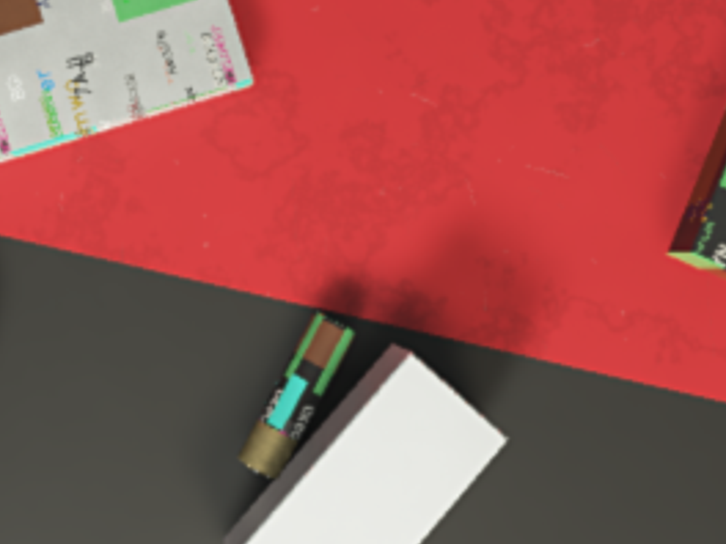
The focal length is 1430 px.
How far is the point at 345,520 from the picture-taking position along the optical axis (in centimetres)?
53.1

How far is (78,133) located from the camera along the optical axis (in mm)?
551

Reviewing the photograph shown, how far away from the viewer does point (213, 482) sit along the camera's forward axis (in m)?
0.576

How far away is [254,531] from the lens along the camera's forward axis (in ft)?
1.742

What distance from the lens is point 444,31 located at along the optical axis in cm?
58.4

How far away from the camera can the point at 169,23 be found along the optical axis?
1.818ft

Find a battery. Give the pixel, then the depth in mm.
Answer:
(295, 397), 561 mm

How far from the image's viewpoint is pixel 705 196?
0.577 m
